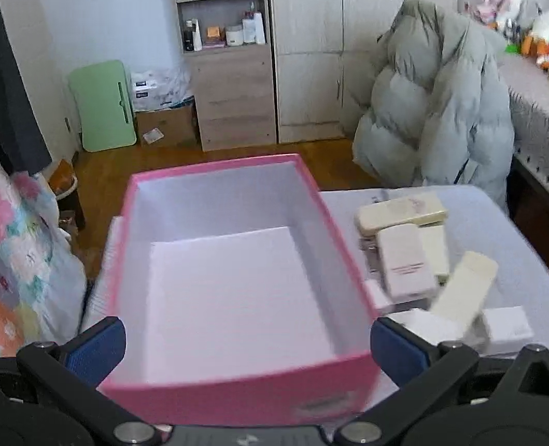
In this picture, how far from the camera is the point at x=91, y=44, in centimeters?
200.9 cm.
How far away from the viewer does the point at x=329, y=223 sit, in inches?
14.3 in.
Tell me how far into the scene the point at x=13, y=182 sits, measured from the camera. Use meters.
0.980 m.
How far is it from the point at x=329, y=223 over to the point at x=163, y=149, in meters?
2.156 m.
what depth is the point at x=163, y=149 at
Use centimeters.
233.2 cm.
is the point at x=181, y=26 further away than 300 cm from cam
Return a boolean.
False
